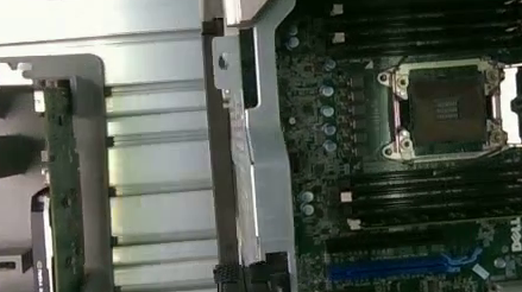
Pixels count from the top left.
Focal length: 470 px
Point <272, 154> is 6 inches above the table.
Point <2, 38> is 0 inches above the table.
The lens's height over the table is 15 inches.
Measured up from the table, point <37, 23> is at 0 inches.
